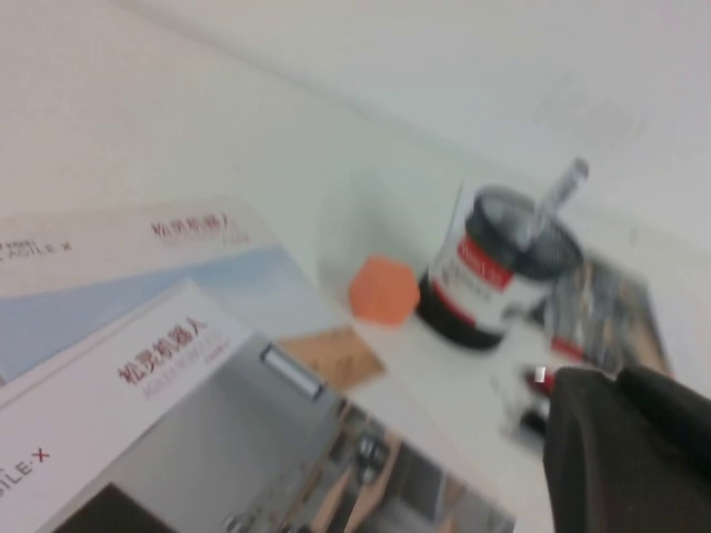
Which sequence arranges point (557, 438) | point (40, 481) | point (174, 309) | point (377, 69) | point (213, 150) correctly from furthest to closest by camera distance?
1. point (377, 69)
2. point (213, 150)
3. point (174, 309)
4. point (40, 481)
5. point (557, 438)

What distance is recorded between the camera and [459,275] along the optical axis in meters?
0.455

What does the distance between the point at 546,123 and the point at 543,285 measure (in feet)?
1.199

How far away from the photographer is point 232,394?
34.4 centimetres

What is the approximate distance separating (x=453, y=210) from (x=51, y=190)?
35.0cm

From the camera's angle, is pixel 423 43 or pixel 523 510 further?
pixel 423 43

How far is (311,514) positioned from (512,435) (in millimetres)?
163

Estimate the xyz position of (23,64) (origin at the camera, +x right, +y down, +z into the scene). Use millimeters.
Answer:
(-238, -155, 498)

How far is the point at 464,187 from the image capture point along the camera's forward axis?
67.8 centimetres

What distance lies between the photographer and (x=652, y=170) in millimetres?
776

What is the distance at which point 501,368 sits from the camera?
18.59 inches

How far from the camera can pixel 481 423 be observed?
0.417 meters

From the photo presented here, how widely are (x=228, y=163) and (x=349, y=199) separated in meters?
0.104

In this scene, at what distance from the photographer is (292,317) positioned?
41.2cm

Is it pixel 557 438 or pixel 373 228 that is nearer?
pixel 557 438

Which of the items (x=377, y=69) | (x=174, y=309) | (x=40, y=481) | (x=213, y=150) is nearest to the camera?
(x=40, y=481)

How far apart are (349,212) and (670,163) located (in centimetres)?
43.5

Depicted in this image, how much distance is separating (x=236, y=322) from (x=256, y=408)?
2.38 inches

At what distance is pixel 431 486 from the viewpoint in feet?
1.167

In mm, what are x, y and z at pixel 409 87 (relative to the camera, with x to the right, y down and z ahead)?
(66, -206, 736)

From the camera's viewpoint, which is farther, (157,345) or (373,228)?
(373,228)

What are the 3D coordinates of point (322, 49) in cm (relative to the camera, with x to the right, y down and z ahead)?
(-2.7, -24.0, 71.8)

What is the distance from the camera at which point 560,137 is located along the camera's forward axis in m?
0.759
